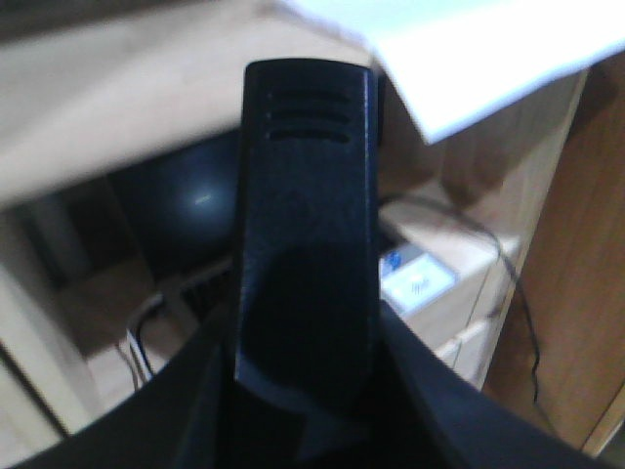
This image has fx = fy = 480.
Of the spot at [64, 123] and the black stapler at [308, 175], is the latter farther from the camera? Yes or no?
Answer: No
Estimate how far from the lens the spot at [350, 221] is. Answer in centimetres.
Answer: Around 10.3 centimetres
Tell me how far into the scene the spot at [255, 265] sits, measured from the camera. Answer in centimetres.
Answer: Around 10.1 centimetres
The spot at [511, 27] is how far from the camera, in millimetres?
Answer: Around 384 millimetres
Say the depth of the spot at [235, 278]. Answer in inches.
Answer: Around 4.0 inches
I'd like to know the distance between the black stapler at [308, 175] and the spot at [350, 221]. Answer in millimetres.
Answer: Around 14 millimetres
